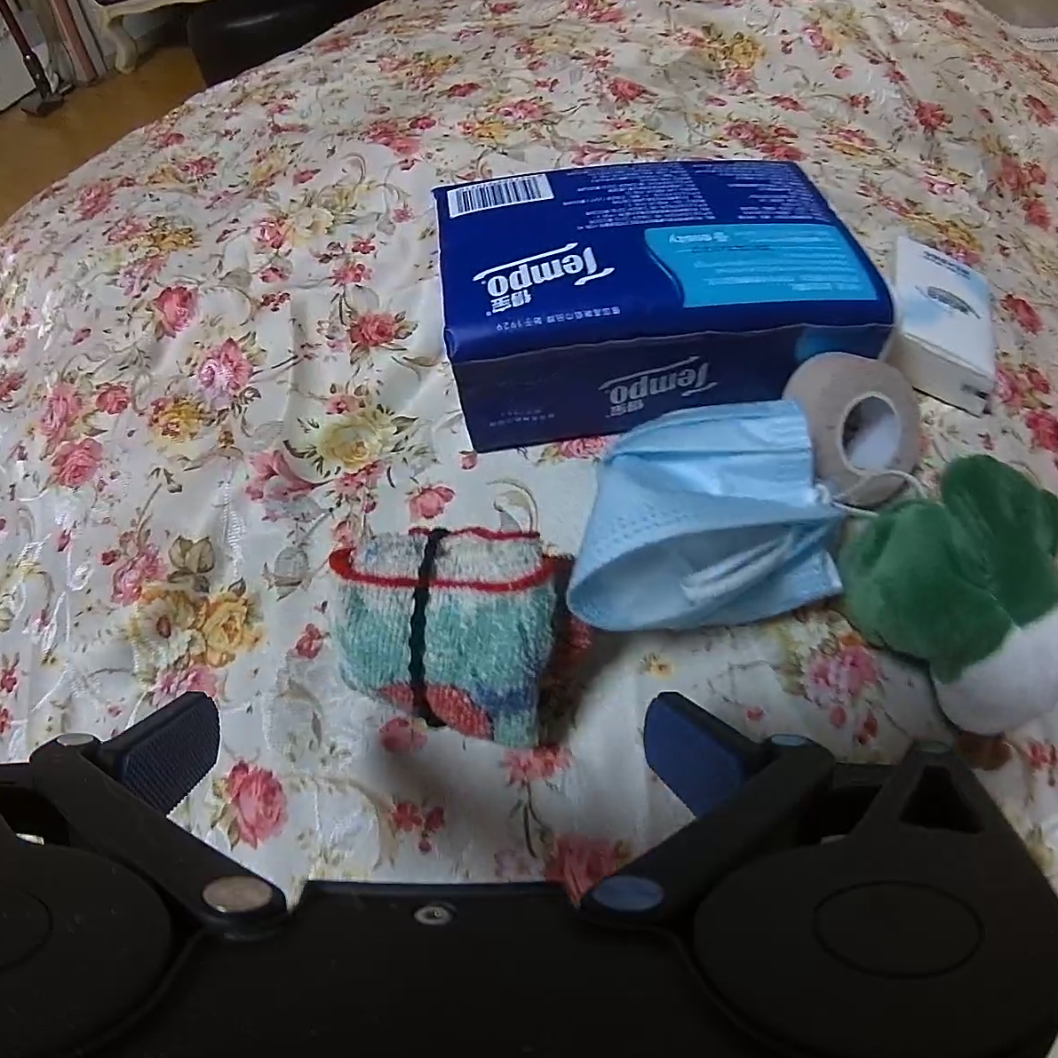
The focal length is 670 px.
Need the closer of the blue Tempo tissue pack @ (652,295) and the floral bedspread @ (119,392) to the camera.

The blue Tempo tissue pack

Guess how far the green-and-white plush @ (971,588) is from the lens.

13.1 centimetres

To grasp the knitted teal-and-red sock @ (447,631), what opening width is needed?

5.8 centimetres

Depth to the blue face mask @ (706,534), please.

14.9 centimetres

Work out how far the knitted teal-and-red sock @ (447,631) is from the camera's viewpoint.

15.6 centimetres

